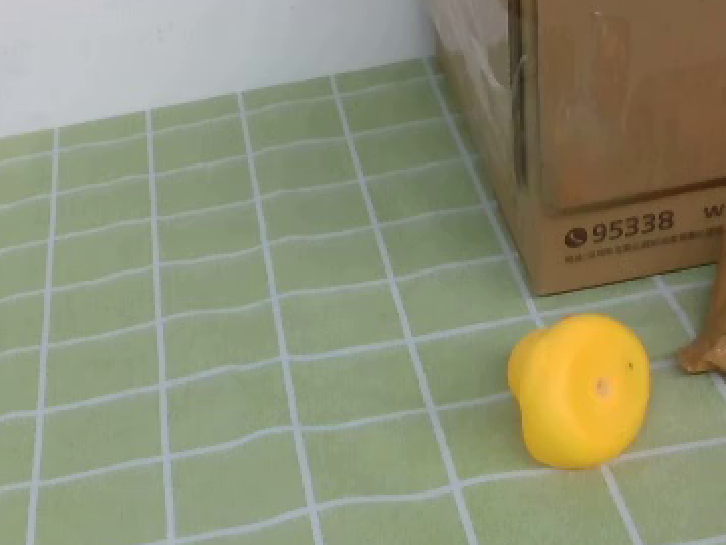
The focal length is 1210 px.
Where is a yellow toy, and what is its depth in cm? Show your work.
Location: (579, 386)
Edge pixels: (565, 317), (603, 464)
Apparent size = √((603 − 565)² + (464 − 317)²) = 152 px
True size ≈ 4.9 cm
Depth = focal length × true size ÷ apparent size = 1210 × 4.9 ÷ 152 = 39.0 cm
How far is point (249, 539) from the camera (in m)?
0.399
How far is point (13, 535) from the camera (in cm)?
42.0
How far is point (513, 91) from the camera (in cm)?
42.0
